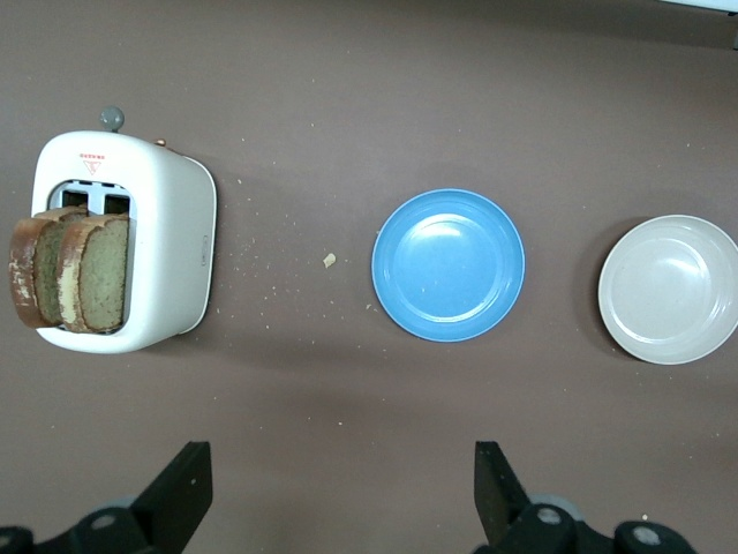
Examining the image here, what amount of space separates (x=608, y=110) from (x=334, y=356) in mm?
494

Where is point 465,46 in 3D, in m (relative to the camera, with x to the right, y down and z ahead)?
(0.121, -0.308, 0.582)

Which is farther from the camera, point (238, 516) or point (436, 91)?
point (238, 516)

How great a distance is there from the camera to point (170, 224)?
459mm

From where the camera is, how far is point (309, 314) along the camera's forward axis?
0.61m

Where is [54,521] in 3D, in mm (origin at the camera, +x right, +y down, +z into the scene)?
(-455, 342, 634)

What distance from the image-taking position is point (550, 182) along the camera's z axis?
1.962ft

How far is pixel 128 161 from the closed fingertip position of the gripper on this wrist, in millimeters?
396

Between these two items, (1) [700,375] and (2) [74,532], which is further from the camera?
(1) [700,375]

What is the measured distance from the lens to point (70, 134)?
43.5cm

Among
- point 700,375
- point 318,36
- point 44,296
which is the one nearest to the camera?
point 44,296

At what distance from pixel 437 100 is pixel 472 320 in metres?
0.29

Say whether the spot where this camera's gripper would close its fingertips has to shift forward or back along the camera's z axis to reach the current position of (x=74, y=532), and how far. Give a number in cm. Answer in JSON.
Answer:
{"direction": "back", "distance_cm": 6.4}

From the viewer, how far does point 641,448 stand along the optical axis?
626 mm

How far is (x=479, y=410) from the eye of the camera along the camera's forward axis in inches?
24.46

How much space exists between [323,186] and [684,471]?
2.116 ft

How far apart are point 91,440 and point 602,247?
29.90 inches

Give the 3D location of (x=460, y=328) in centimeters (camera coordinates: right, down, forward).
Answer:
(11.7, 6.2, 59.9)

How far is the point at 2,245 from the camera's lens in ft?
1.96

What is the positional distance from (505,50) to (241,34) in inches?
13.63

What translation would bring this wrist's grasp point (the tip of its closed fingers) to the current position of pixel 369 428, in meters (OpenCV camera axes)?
(0.006, 0.143, 0.459)

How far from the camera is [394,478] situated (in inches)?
24.77

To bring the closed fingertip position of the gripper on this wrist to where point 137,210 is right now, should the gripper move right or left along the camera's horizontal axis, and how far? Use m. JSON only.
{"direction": "left", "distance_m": 0.221}

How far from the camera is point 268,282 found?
60.5cm

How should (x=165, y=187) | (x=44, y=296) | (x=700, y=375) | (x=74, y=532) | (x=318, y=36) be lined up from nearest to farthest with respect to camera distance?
(x=74, y=532), (x=44, y=296), (x=165, y=187), (x=318, y=36), (x=700, y=375)

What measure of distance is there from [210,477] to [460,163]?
0.53m
